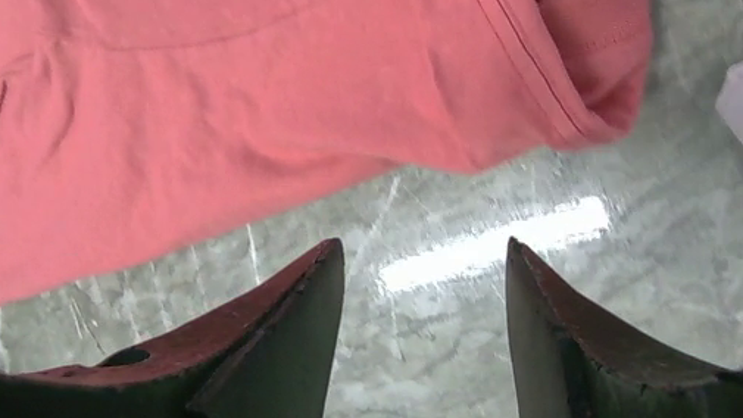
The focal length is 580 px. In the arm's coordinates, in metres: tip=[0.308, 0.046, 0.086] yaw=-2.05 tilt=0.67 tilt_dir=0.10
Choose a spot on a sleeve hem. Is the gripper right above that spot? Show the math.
Sleeve hem: pixel (606, 53)
Where the gripper would land: (513, 170)
Gap right in the image ≈ 0.033 m
Gap up in the image ≈ 0.045 m
Image right, in the arm's axes = (cos(yaw), sin(yaw)) = (cos(-2.05), sin(-2.05)) = (-0.461, -0.887)
Image up, in the arm's axes = (-sin(yaw), cos(yaw)) = (0.887, -0.461)
Move = gap right · image right + gap up · image up = 0.033 · (-0.461, -0.887) + 0.045 · (0.887, -0.461) = (0.025, -0.050) m
Goal = tip + move = (0.308, 0.046) + (0.025, -0.050) = (0.333, -0.004) m
Distance to move = √(0.025² + (-0.050)²) = 0.056 m
Lined up (within 0.02 m)? 0.056 ≥ 0.02, so no
